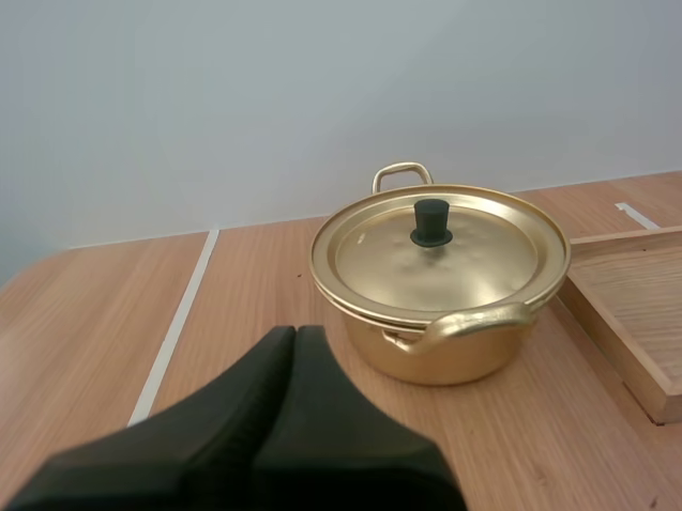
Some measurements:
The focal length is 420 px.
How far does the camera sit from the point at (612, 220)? I'd estimate 41.0 cm.
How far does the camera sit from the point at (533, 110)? I'd estimate 43.8 cm.
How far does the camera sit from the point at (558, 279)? I'd estimate 23.1 cm.
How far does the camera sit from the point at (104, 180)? I'd estimate 46.1 cm.
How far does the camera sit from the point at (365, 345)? I'd estimate 27.3 cm.
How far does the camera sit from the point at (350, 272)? I'd estimate 27.3 cm.
